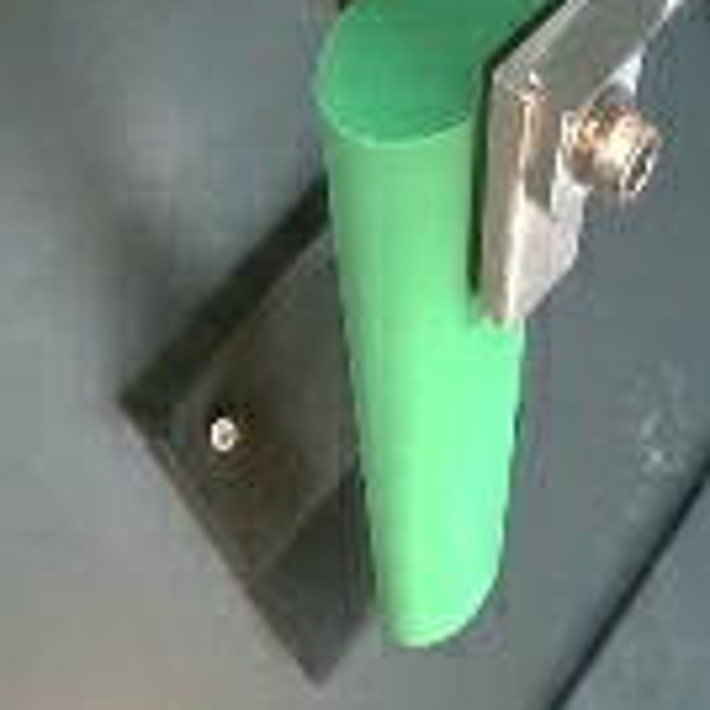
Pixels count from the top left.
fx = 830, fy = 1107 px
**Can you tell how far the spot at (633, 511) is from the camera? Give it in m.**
0.424m

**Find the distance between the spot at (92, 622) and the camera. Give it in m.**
0.313m

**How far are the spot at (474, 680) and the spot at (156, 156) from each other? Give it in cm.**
22.8cm

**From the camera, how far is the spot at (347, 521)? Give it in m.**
0.336m

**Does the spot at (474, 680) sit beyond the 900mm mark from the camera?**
no

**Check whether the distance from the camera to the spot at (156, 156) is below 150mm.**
no

